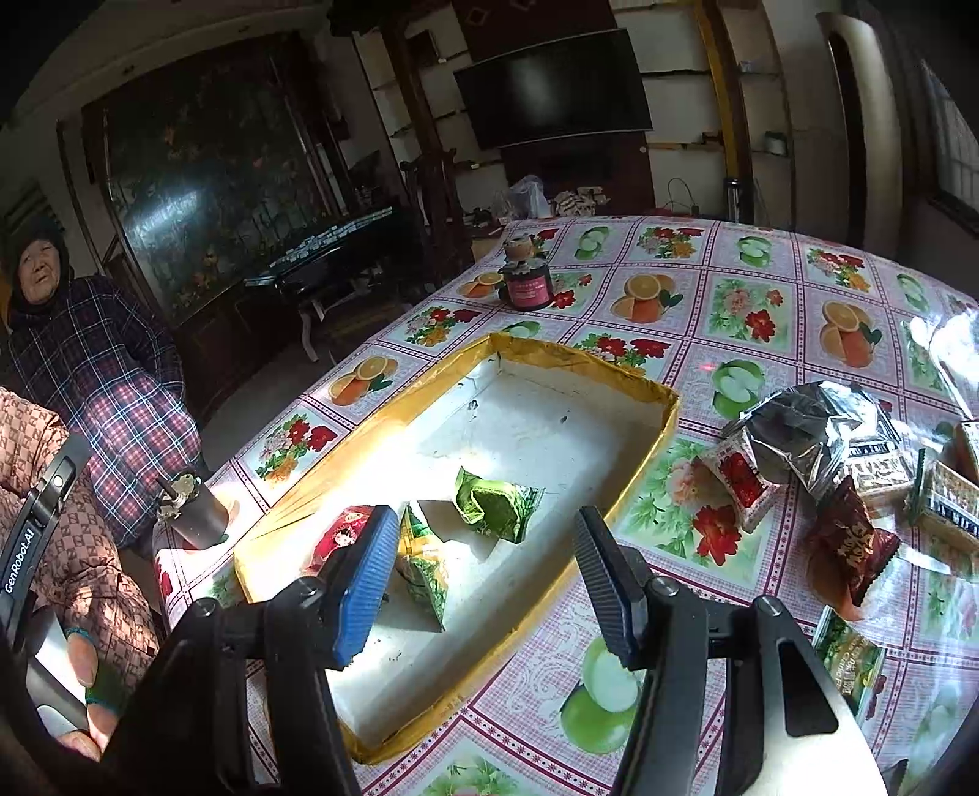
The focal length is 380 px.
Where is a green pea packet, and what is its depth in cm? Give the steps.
Location: (494, 507)
Endpoints: (455, 496), (530, 516)
Size in pixels = √((530 - 455)² + (516 - 496)²) = 78 px
Real size ≈ 4.9 cm
Depth = focal length · real size / size in pixels = 380 · 4.9 / 78 = 23.9 cm
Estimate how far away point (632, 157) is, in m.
1.78
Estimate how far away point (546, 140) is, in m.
1.96
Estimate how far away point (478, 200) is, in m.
2.64
